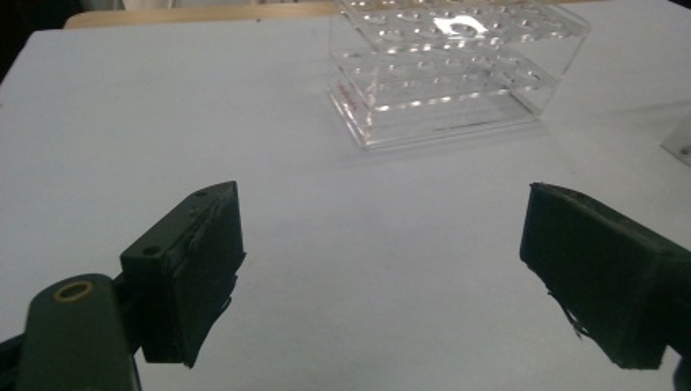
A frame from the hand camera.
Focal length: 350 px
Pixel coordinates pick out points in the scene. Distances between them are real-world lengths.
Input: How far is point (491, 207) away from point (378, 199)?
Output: around 6.8 centimeters
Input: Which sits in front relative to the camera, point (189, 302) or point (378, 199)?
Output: point (189, 302)
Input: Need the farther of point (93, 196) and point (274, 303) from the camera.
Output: point (93, 196)
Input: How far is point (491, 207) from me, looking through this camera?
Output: around 21.0 centimeters
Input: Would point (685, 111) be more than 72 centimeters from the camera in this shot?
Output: no
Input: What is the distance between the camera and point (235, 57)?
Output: around 31.3 centimeters
